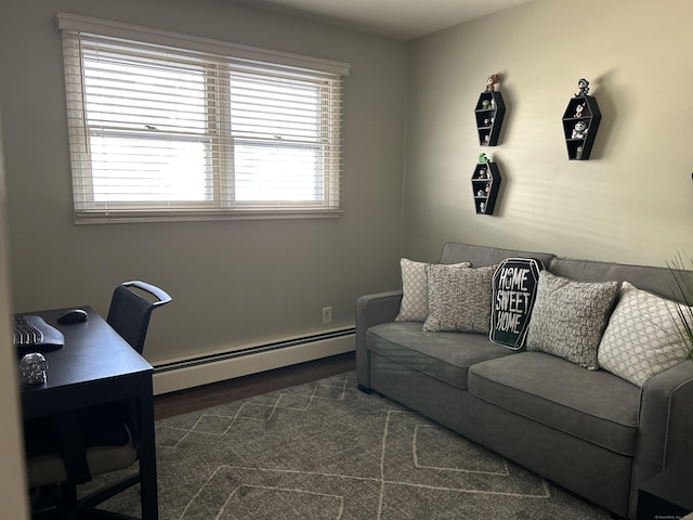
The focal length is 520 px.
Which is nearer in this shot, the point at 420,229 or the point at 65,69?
the point at 65,69

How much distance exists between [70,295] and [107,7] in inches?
63.2

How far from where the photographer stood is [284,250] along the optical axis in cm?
364

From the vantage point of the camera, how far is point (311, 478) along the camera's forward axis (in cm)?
229

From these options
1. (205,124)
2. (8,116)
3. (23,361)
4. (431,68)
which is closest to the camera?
(23,361)

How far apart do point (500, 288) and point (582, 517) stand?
4.00ft

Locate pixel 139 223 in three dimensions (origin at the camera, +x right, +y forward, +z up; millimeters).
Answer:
(-1227, 3051, 215)

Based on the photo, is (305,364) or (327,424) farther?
(305,364)

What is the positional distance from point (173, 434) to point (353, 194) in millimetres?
2125

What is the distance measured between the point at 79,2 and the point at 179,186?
109 cm

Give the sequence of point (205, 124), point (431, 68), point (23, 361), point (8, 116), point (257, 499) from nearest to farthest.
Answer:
point (23, 361)
point (257, 499)
point (8, 116)
point (205, 124)
point (431, 68)

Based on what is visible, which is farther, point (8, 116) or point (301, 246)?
point (301, 246)

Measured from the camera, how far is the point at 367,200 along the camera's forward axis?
4.04 m

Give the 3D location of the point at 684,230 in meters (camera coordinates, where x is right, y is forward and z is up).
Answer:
(1.69, 2.58, 0.15)

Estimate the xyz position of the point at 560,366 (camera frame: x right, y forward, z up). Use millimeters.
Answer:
(984, 2373, -491)

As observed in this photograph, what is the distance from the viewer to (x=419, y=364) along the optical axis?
2775 millimetres

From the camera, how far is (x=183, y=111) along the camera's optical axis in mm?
3131

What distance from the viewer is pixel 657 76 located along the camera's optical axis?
8.60ft

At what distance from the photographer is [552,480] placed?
217cm

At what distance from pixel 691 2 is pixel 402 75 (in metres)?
2.04

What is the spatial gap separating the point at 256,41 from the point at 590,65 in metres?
2.04

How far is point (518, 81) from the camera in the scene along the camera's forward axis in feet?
10.8

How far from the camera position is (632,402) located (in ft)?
6.53
